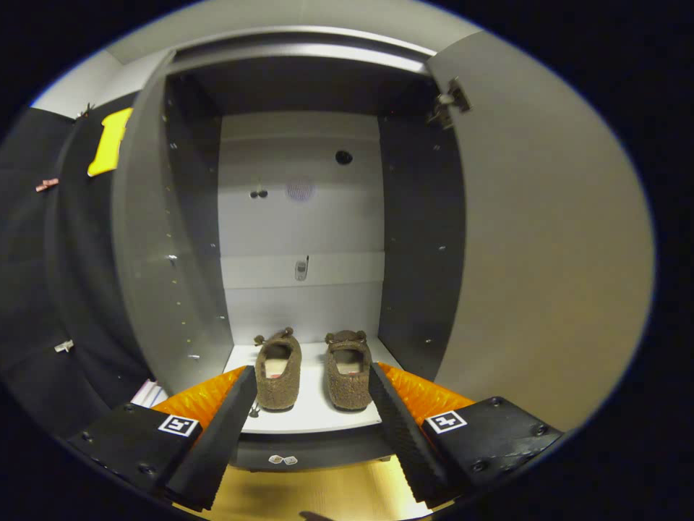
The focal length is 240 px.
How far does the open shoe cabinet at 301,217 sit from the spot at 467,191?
31.7 cm.
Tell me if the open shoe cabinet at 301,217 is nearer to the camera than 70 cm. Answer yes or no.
Yes.
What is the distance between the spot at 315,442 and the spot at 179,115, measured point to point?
56.9 cm.
